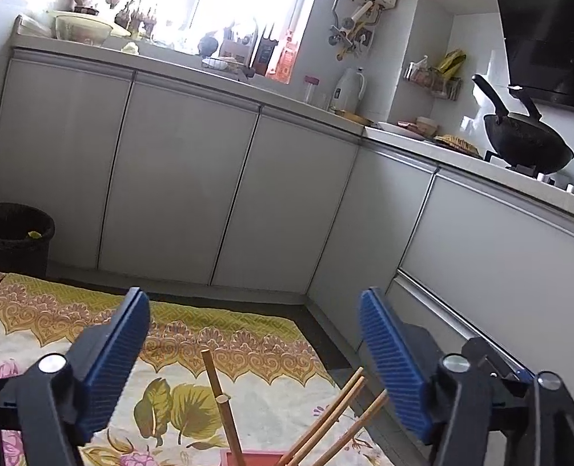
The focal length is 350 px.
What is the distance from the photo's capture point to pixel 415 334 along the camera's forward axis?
101 millimetres

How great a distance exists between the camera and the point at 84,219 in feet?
3.191

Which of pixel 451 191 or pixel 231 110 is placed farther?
pixel 231 110

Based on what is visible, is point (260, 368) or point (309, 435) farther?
point (260, 368)

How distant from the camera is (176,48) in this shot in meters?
1.392

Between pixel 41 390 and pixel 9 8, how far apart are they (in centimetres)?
102.9

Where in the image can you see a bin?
(10, 238)

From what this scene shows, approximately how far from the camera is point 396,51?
149.5cm

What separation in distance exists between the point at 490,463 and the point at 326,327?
828 millimetres

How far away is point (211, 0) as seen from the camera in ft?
4.653

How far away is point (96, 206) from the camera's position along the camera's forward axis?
38.32 inches

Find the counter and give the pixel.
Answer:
(560, 197)

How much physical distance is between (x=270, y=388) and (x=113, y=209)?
764mm

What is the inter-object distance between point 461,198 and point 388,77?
951 millimetres

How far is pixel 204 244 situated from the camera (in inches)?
46.34

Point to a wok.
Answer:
[529,148]

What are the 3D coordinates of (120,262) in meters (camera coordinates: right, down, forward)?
(-0.549, 0.105, 1.079)

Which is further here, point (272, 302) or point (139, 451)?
point (272, 302)

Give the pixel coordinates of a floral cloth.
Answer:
(40, 333)

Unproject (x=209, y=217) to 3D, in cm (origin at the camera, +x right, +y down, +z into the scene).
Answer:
(-25.5, -5.0, 114.2)

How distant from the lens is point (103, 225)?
100.5 cm
